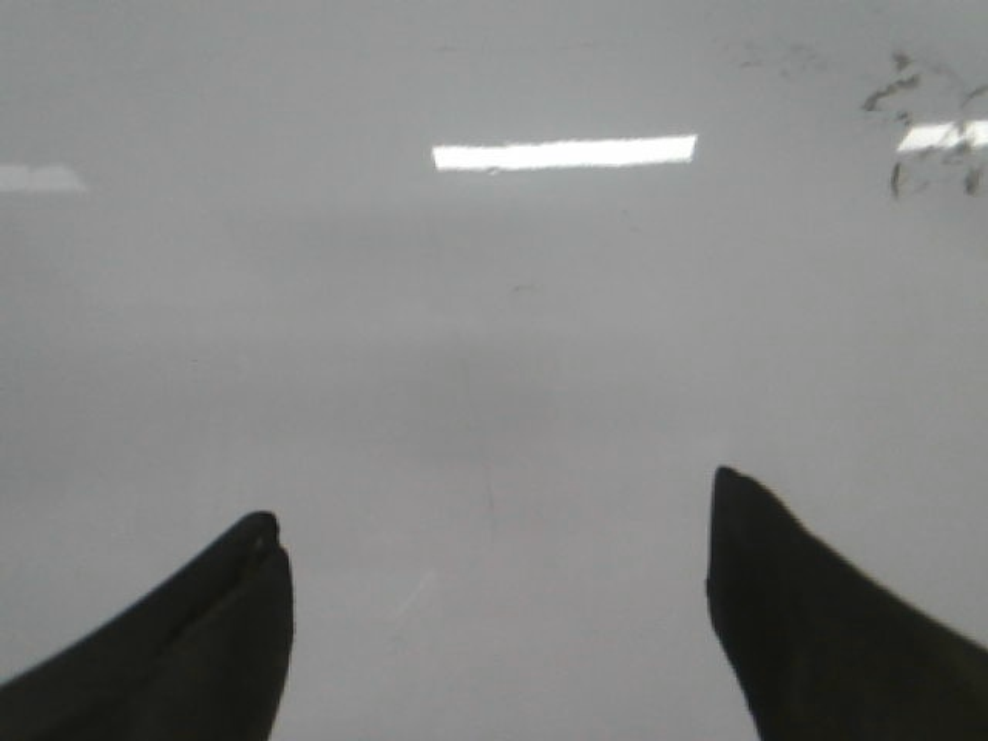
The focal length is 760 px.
my fingertips and the bare whiteboard near (494, 341): how far apart?
0.221 metres
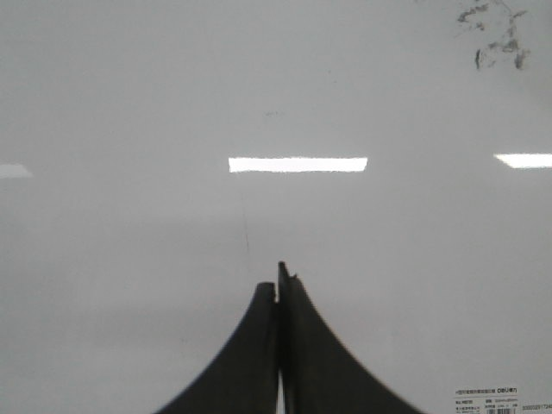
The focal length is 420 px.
my fingertips and the bare whiteboard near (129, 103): how far apart?
0.251 metres
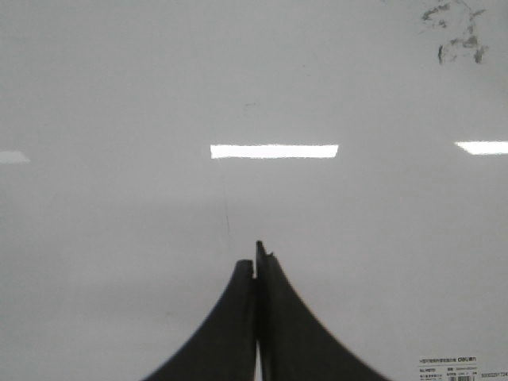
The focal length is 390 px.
my fingertips and the small printed label near (448, 370): how far apart?
0.318 metres
